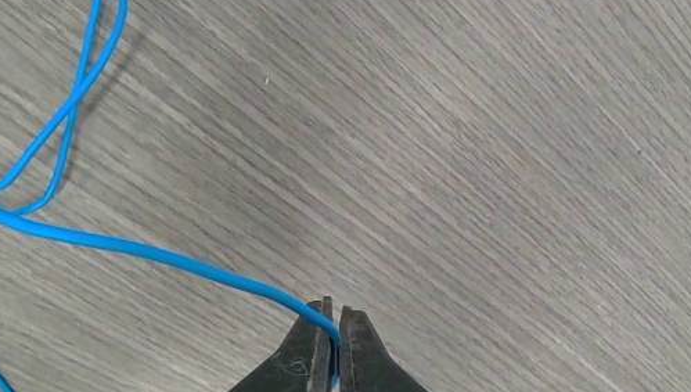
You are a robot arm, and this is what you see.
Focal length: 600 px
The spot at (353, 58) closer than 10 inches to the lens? Yes.
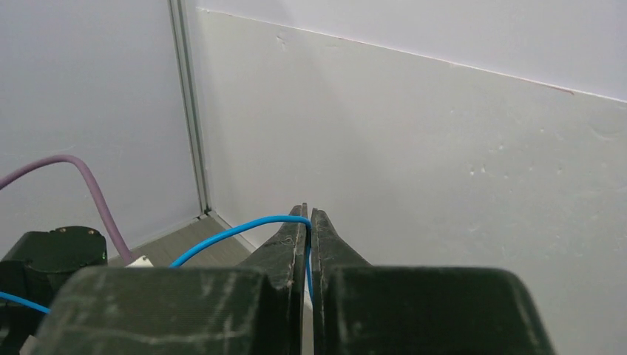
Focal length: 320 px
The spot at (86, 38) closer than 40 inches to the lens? Yes.
